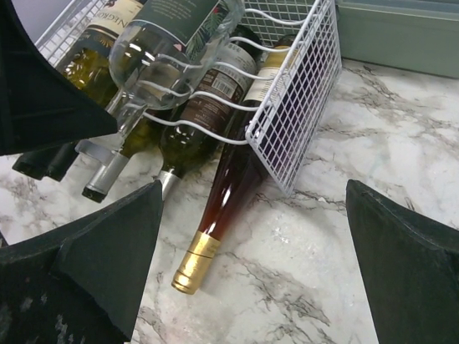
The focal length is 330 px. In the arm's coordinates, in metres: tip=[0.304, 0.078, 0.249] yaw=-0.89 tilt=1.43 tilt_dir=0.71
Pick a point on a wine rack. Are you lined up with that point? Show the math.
Wine rack: pixel (283, 5)
Spot straight below the gripper: (318, 278)
Gap right in the picture: about 0.001 m
Gap up in the picture: about 0.290 m
Picture right, in the arm's axes = (cos(yaw), sin(yaw)) = (cos(-0.89), sin(-0.89)) = (0.629, -0.777)
Picture up, in the arm's axes = (-sin(yaw), cos(yaw)) = (0.777, 0.629)
Move = gap right * picture right + gap up * picture up = 0.001 * (0.629, -0.777) + 0.290 * (0.777, 0.629) = (0.226, 0.182) m
Target = tip + move = (0.304, 0.078) + (0.226, 0.182) = (0.530, 0.260) m
Length of the move = sqrt(0.226^2 + 0.182^2) = 0.290 m
Lined up (within 0.02 m)? 0.290 >= 0.02, so no
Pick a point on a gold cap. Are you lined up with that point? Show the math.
Gold cap: pixel (190, 275)
Spot straight below the gripper: (318, 278)
Gap right in the picture: about -0.128 m
Gap up in the picture: about 0.004 m
Picture right, in the arm's axes = (cos(yaw), sin(yaw)) = (cos(-0.89), sin(-0.89)) = (0.629, -0.777)
Picture up, in the arm's axes = (-sin(yaw), cos(yaw)) = (0.777, 0.629)
Move = gap right * picture right + gap up * picture up = -0.128 * (0.629, -0.777) + 0.004 * (0.777, 0.629) = (-0.077, 0.102) m
Target = tip + move = (0.304, 0.078) + (-0.077, 0.102) = (0.227, 0.180) m
Length of the move = sqrt((-0.077)^2 + 0.102^2) = 0.128 m
Lined up (within 0.02 m)? 0.128 >= 0.02, so no
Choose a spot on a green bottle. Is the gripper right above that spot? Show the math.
Green bottle: pixel (186, 148)
Spot straight below the gripper: (318, 278)
Gap right in the picture: about -0.138 m
Gap up in the picture: about 0.145 m
Picture right, in the arm's axes = (cos(yaw), sin(yaw)) = (cos(-0.89), sin(-0.89)) = (0.629, -0.777)
Picture up, in the arm's axes = (-sin(yaw), cos(yaw)) = (0.777, 0.629)
Move = gap right * picture right + gap up * picture up = -0.138 * (0.629, -0.777) + 0.145 * (0.777, 0.629) = (0.026, 0.198) m
Target = tip + move = (0.304, 0.078) + (0.026, 0.198) = (0.330, 0.276) m
Length of the move = sqrt(0.026^2 + 0.198^2) = 0.200 m
Lined up (within 0.02 m)? 0.200 >= 0.02, so no
